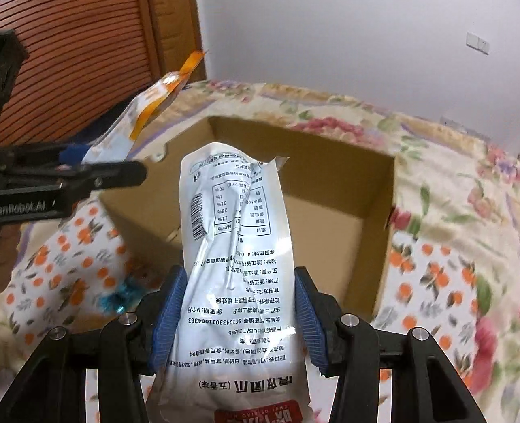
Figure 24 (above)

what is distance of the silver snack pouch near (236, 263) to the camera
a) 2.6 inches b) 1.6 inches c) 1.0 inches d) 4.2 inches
d
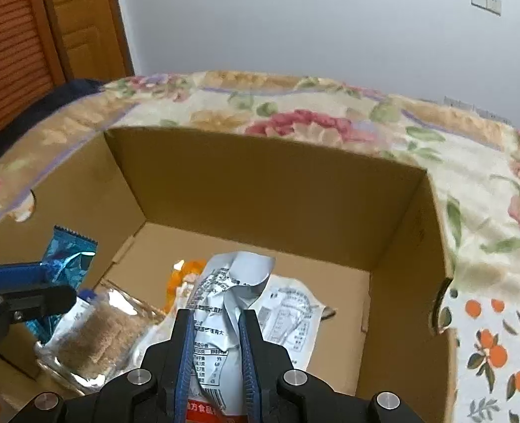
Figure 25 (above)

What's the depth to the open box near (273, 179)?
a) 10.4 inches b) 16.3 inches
a
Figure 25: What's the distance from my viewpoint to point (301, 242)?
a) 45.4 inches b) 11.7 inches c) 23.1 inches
b
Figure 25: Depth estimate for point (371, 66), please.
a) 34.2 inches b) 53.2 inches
b
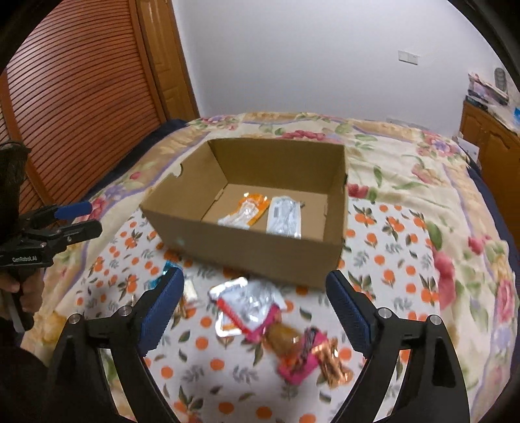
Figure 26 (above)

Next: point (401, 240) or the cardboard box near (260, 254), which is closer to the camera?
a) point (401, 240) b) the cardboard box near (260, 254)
b
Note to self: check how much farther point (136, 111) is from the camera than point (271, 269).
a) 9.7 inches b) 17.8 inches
b
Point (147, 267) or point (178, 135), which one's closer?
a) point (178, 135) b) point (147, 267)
b
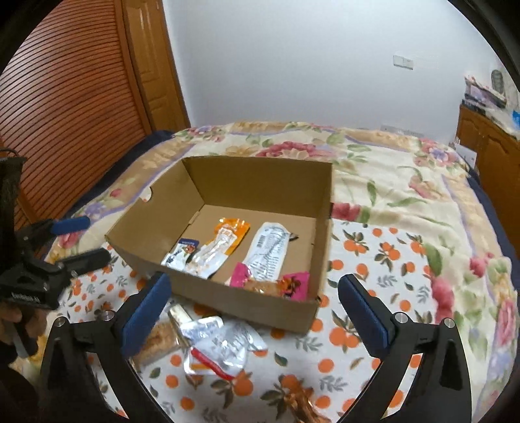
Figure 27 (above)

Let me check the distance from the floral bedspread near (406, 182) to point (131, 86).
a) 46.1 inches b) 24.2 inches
a
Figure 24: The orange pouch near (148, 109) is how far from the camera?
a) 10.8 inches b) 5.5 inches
b
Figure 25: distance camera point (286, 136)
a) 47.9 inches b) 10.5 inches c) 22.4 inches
c
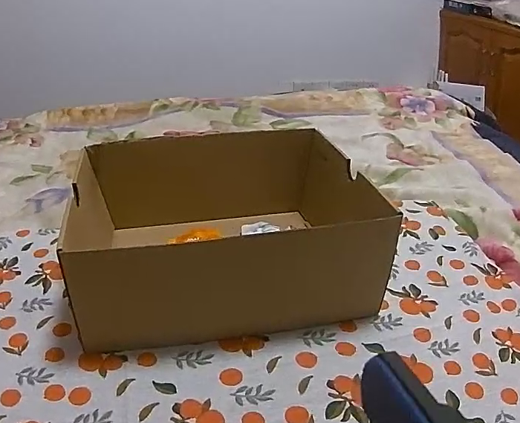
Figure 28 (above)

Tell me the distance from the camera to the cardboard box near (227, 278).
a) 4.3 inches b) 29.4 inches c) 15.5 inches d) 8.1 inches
c
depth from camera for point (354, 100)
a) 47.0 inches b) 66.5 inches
a
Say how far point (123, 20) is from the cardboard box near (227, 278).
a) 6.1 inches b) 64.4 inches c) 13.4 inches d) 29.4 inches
b
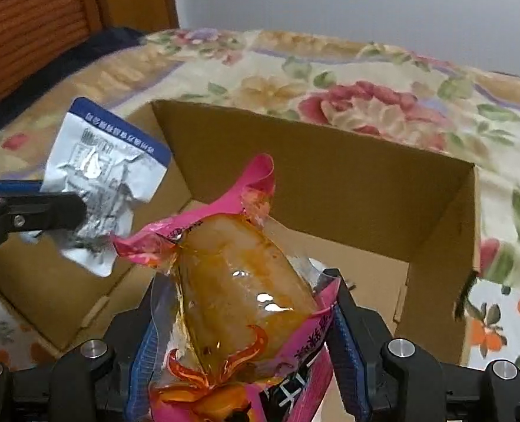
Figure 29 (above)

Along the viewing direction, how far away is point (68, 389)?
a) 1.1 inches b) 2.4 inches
b
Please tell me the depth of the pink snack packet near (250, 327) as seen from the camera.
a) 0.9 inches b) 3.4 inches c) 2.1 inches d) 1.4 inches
b
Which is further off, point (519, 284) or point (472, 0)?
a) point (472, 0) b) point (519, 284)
a
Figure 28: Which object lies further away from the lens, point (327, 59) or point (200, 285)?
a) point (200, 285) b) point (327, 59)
b
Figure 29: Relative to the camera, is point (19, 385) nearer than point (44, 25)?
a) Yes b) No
a
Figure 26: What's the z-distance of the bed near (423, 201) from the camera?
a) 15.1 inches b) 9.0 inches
a
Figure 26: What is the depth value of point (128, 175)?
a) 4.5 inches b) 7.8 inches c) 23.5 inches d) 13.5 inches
c
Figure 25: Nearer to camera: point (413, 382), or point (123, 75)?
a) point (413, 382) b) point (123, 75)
a
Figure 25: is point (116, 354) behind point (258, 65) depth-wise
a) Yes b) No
b
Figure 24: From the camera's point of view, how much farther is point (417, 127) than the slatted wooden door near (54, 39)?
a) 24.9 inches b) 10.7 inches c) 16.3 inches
b
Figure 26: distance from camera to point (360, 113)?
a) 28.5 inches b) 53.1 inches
b
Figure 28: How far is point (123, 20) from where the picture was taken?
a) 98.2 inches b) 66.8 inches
b
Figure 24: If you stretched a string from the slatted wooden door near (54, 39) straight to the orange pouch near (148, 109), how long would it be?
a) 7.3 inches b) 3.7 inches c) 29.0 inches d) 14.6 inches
c
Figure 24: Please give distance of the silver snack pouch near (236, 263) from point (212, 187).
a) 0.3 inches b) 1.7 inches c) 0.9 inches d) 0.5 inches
b
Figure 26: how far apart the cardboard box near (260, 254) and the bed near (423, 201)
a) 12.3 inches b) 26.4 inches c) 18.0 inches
c
